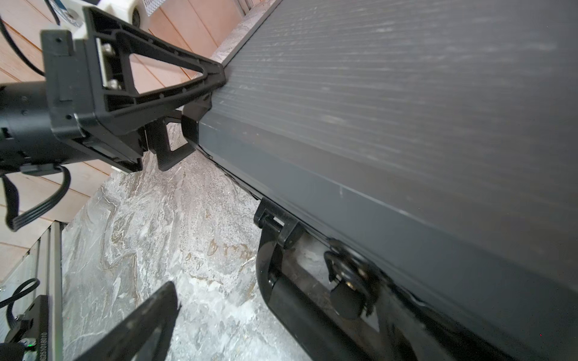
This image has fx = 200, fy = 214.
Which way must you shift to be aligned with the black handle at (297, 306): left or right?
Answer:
right
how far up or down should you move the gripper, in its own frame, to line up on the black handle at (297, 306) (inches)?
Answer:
1.6 in down
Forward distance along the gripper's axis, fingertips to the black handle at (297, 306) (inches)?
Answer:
0.8 in
